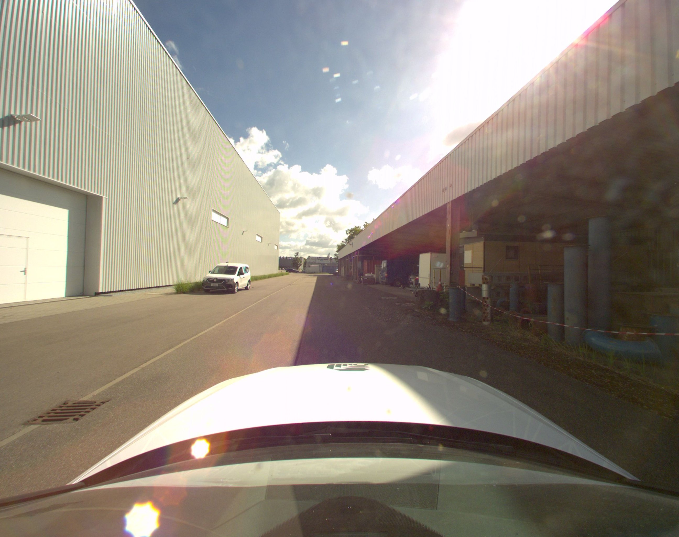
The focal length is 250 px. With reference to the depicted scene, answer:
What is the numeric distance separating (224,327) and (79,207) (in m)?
10.0

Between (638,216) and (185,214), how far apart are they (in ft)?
90.6

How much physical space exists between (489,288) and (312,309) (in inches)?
239

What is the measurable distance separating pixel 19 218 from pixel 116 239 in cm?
346

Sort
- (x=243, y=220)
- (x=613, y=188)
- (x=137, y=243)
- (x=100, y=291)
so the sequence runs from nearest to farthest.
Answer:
(x=613, y=188)
(x=100, y=291)
(x=137, y=243)
(x=243, y=220)

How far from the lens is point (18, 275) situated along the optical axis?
8.81 metres

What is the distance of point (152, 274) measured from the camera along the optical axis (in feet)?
48.7

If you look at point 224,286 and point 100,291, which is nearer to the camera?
point 100,291

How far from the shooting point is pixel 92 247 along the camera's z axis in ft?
37.1

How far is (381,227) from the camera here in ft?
62.6

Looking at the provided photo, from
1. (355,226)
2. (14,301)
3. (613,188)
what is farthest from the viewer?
(355,226)

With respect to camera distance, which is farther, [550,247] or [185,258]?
[185,258]

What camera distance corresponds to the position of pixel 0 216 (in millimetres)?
8289

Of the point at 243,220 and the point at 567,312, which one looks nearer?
the point at 567,312

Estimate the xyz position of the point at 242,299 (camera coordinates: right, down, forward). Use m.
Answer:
(-5.07, 1.60, 12.61)

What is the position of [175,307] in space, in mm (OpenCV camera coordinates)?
(-6352, 1508, 9561)

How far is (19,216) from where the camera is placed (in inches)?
346

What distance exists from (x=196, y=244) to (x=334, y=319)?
1730 centimetres

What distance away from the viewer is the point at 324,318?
307 inches

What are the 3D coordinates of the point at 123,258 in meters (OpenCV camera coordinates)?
(-10.98, -0.39, 12.63)

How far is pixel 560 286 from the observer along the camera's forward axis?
5281mm

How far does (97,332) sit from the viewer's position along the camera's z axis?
588 centimetres

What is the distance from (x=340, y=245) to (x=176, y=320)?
65.8m
